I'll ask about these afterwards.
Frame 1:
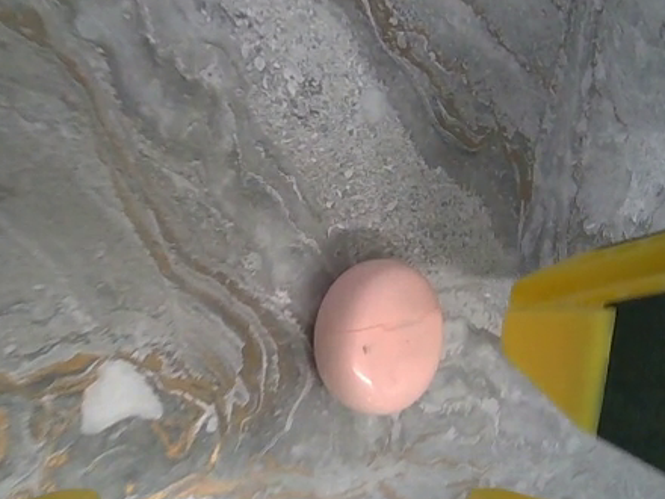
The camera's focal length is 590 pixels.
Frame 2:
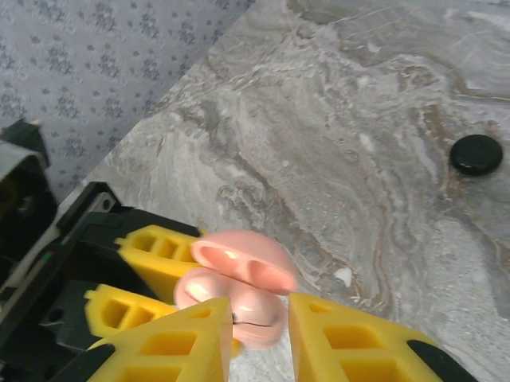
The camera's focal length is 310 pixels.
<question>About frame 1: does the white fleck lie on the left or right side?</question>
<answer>Left.</answer>
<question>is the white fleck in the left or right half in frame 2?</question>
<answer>Right.</answer>
